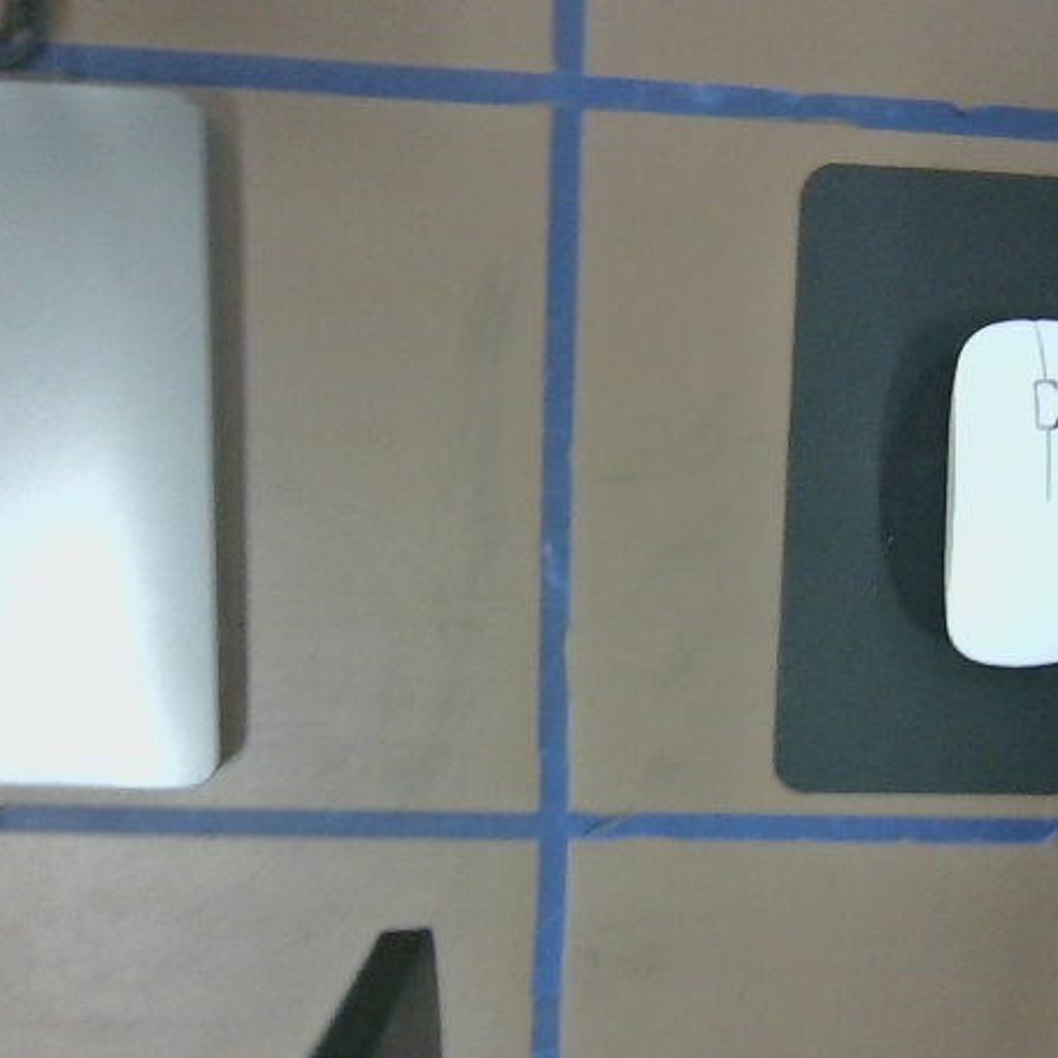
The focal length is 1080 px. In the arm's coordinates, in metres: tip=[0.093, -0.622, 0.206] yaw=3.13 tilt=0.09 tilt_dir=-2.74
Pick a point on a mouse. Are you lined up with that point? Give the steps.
Mouse: pixel (1040, 489)
Where the gripper would land: (667, 686)
Gap right in the picture ≈ 0.116 m
Gap up in the picture ≈ 0.062 m
Picture right, in the arm's axes = (cos(yaw), sin(yaw)) = (cos(3.13), sin(3.13)) = (-1.000, 0.012)
Picture up, in the arm's axes = (-sin(yaw), cos(yaw)) = (-0.012, -1.000)
Move = gap right * picture right + gap up * picture up = 0.116 * (-1.000, 0.012) + 0.062 * (-0.012, -1.000) = (-0.117, -0.061) m
Goal = tip + move = (0.093, -0.622) + (-0.117, -0.061) = (-0.024, -0.683) m
Length of the move = sqrt((-0.117)^2 + (-0.061)^2) = 0.132 m
Lined up (within 0.02 m)? 0.132 >= 0.02, so no
